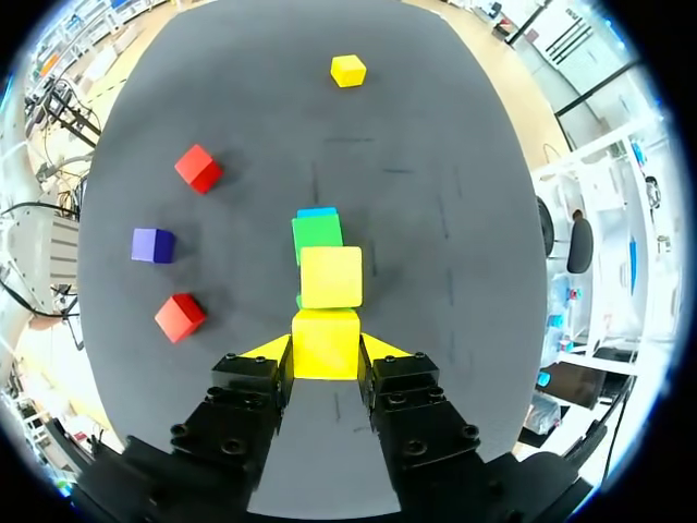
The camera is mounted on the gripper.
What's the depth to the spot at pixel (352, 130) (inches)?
Looks like 8.6 inches.
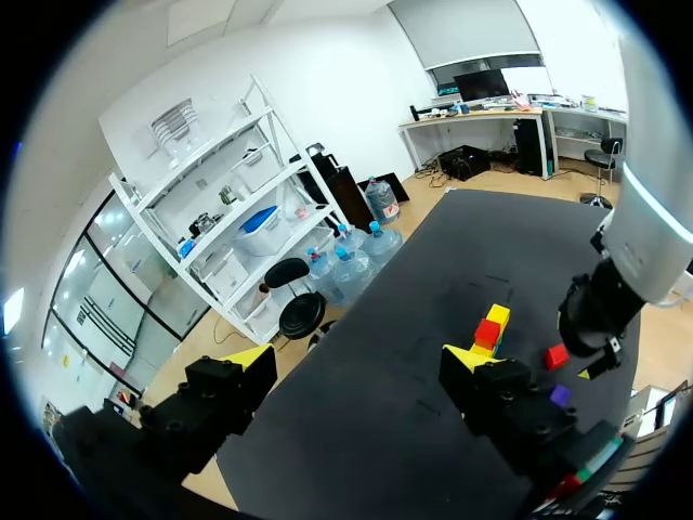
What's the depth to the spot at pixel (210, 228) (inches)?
Looks like 47.5 inches.
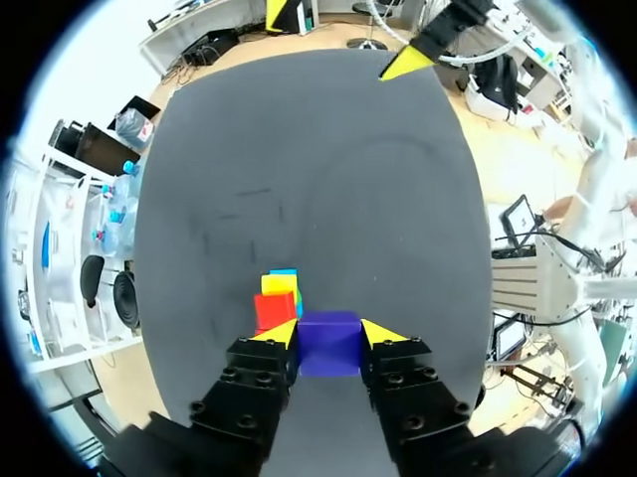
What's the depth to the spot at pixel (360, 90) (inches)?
Looks like 12.6 inches.
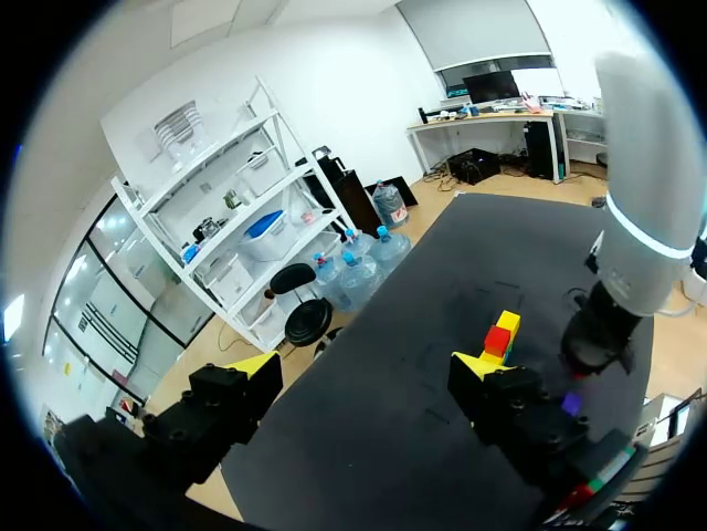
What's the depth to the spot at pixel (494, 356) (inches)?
Looks like 10.4 inches.
